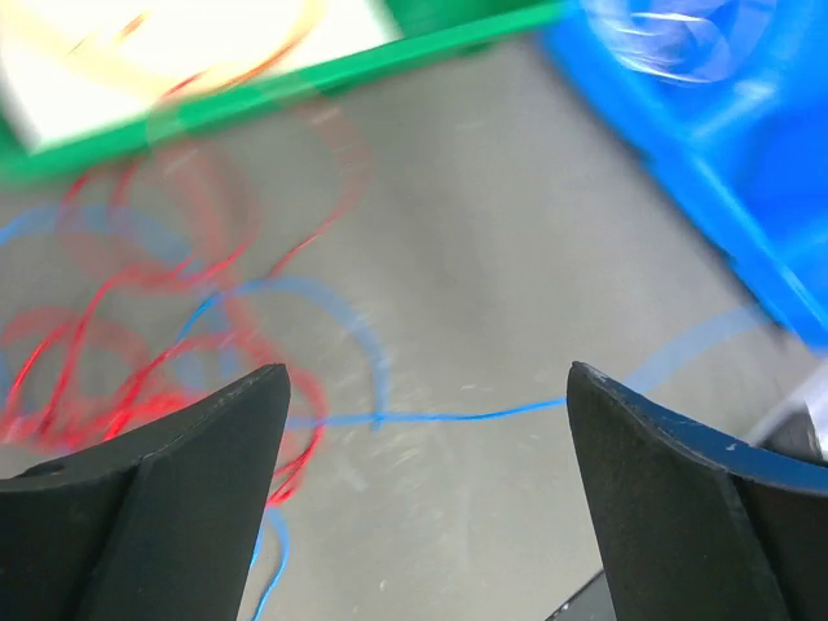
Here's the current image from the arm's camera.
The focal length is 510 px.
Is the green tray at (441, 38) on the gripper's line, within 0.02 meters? yes
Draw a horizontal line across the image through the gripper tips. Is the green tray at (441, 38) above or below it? above
